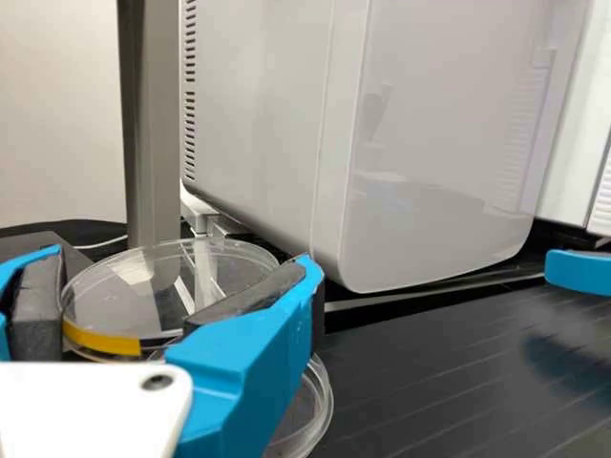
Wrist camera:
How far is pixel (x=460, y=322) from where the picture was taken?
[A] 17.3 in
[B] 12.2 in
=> B
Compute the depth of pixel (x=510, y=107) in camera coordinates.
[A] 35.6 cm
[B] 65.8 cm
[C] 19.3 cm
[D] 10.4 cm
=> A
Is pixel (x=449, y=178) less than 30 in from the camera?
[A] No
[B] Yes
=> B
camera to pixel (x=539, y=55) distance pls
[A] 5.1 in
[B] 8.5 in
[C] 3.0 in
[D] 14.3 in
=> D
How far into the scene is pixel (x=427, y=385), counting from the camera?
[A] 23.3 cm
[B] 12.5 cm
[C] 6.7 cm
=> A
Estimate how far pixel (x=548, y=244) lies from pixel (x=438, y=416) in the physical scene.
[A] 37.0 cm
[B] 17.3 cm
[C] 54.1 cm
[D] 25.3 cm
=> A
